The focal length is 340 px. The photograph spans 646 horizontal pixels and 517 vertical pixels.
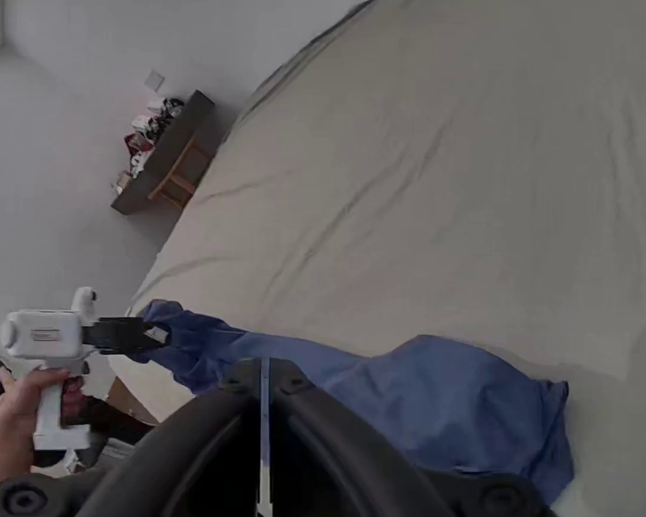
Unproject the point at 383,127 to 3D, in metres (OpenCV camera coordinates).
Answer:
(0.116, -0.232, 0.580)

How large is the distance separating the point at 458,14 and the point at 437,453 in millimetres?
787

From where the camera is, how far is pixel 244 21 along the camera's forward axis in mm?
1266

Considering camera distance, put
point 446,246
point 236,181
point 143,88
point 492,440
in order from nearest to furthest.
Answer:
1. point 492,440
2. point 446,246
3. point 236,181
4. point 143,88

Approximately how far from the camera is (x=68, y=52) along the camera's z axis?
1.524m

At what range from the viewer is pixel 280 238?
638 mm

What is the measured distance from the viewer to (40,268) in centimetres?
176.6

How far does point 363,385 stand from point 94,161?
100.37 inches

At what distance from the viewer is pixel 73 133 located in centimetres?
190.4

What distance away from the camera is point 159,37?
55.04 inches

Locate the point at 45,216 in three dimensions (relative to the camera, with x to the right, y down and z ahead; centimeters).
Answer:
(-189.7, -25.4, 179.4)

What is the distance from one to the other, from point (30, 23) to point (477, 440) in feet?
9.282

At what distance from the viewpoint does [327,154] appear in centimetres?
67.7

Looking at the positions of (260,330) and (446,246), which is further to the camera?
(260,330)

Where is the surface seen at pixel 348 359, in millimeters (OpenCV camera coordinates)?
(30, 111, 366)

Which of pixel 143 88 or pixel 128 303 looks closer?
pixel 143 88

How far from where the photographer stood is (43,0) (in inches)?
44.39

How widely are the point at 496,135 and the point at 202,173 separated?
165.2 cm

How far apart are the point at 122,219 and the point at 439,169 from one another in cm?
237.4

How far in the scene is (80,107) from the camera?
6.324ft

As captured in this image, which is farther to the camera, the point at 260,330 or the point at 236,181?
the point at 236,181

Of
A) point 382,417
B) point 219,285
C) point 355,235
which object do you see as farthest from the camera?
point 219,285

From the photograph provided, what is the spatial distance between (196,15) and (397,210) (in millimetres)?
1511
